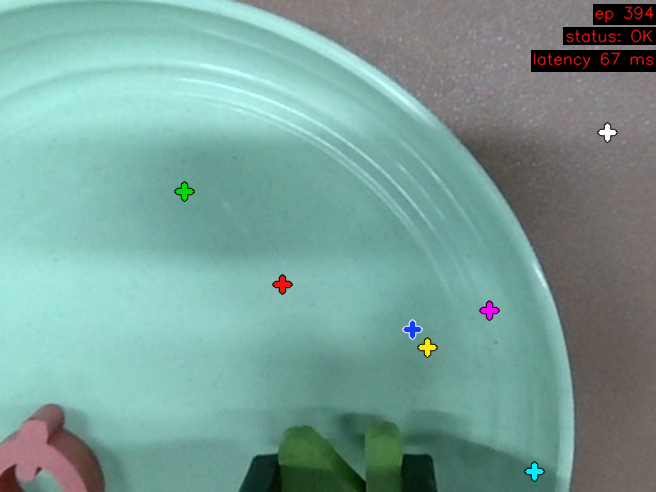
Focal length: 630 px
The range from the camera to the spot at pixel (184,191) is 15.6 cm.
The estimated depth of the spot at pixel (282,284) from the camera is 15.7 cm.
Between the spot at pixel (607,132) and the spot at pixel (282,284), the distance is 8.6 cm.
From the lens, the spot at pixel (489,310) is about 14.4 cm away.
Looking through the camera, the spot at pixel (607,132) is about 14.5 cm away.
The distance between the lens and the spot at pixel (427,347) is 15.2 cm.
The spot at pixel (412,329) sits 15.2 cm from the camera.
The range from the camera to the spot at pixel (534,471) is 14.4 cm.
